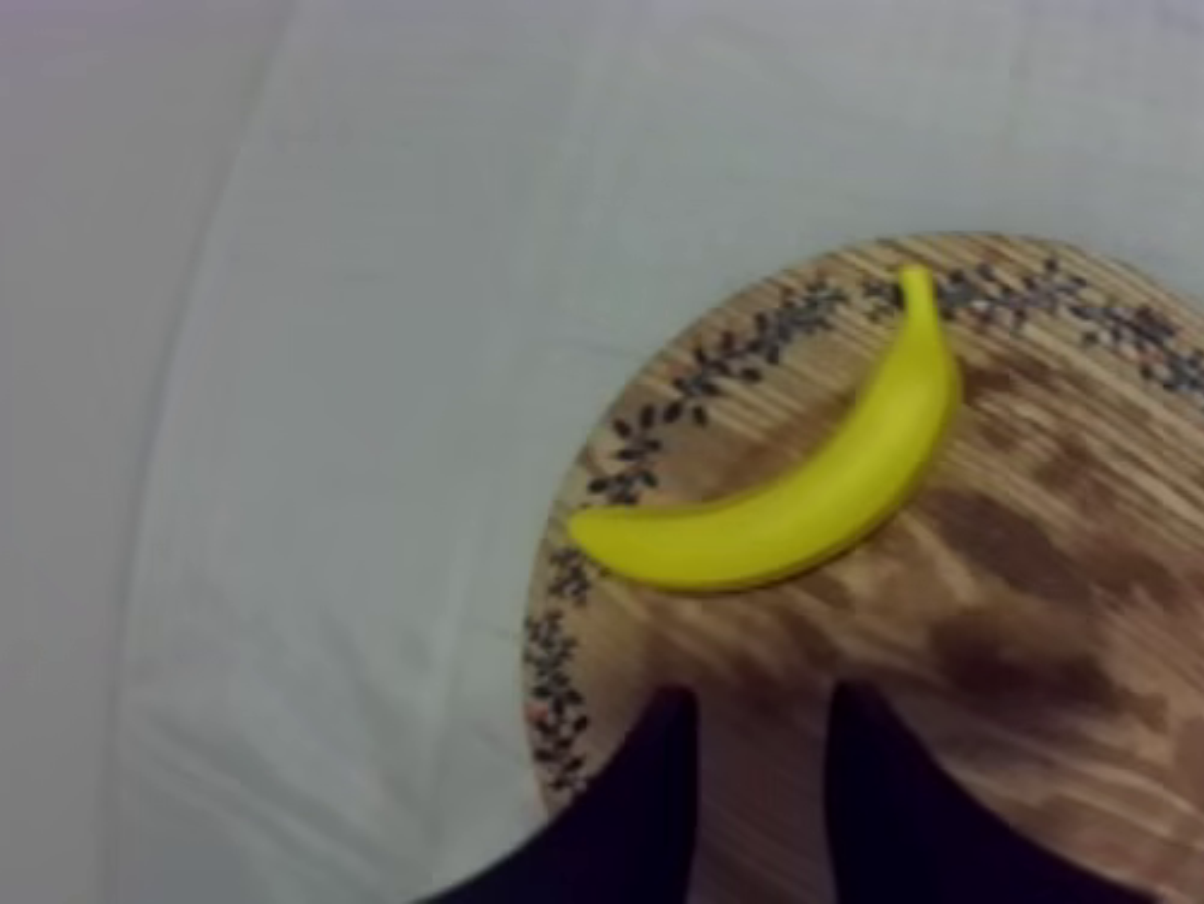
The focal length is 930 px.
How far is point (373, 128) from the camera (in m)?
0.429
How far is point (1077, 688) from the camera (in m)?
0.317
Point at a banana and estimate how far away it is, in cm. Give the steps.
Pixel: (736, 542)
Endpoints: (645, 580), (949, 352)
Apparent size = sqrt((949 - 645)^2 + (580 - 352)^2) = 380 px
True size ≈ 13.8 cm
Depth = focal length * true size / apparent size = 930 * 13.8 / 380 = 33.8 cm
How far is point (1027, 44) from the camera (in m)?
0.345
